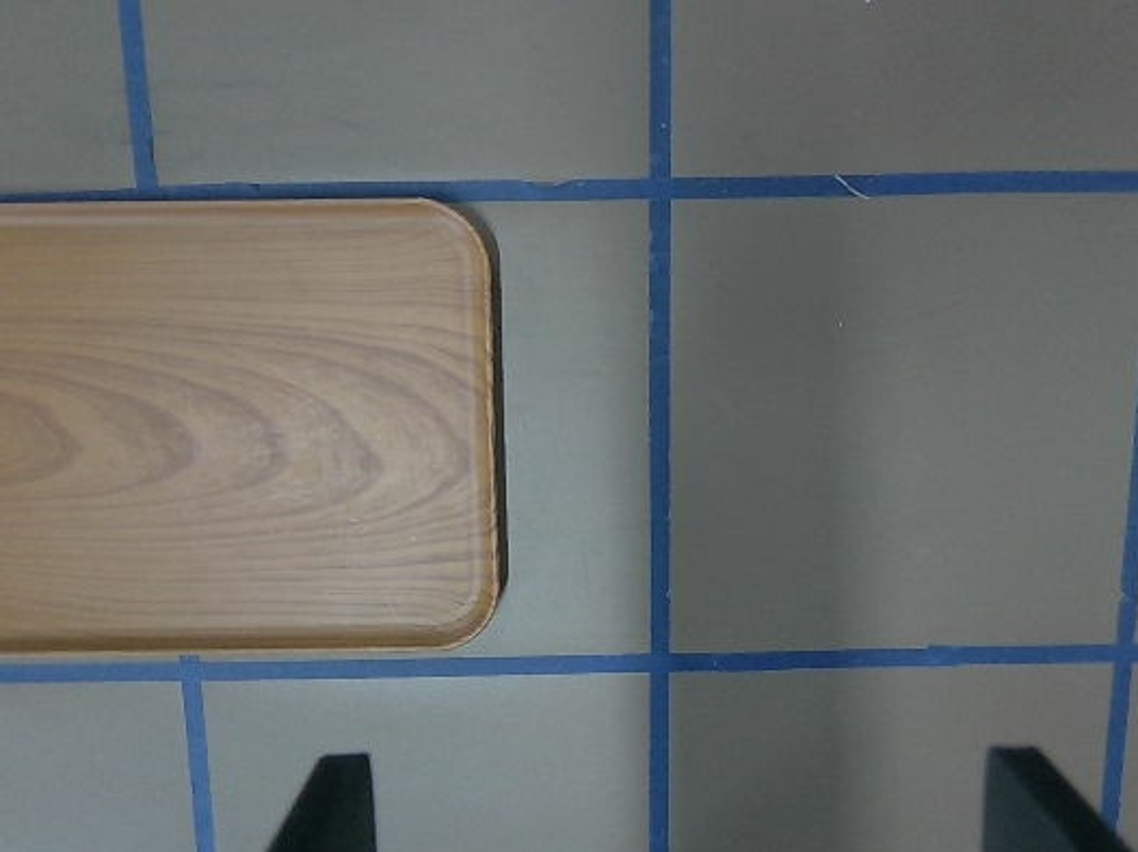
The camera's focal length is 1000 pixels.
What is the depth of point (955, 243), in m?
0.482
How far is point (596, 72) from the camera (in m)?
0.466
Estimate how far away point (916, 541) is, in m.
0.510
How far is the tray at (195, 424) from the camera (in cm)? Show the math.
True size ≈ 22.5 cm
Opposite edges: (195, 204), (199, 650)
Size in pixels = √((199 - 195)² + (650 - 204)²) = 446 px
Depth = focal length × true size / size in pixels = 1000 × 22.5 / 446 = 50.4 cm
